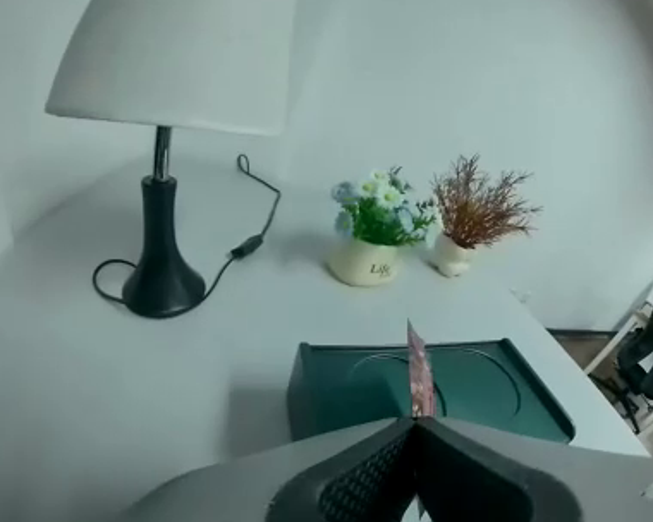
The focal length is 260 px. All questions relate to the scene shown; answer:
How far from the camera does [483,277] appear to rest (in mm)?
593

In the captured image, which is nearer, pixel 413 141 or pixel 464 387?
pixel 464 387

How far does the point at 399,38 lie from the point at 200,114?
3.018 feet

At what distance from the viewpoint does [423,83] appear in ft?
2.64

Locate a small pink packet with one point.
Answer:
(416, 375)

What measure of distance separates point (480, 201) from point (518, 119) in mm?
811

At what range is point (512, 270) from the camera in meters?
1.31

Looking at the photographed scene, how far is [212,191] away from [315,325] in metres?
0.43

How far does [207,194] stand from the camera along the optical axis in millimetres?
562

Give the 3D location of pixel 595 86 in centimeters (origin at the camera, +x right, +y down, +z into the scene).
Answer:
(124.8, -94.4, 70.2)

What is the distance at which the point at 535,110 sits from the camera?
0.82 metres

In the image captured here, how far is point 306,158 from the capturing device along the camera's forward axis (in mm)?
844

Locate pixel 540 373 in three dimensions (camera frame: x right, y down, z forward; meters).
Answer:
(0.352, 0.195, 0.313)

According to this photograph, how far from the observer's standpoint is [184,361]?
0.24 m

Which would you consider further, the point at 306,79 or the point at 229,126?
the point at 306,79

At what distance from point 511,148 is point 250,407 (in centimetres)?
131.1

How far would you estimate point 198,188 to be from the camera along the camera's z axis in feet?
1.90

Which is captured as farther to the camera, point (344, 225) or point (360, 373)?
point (344, 225)
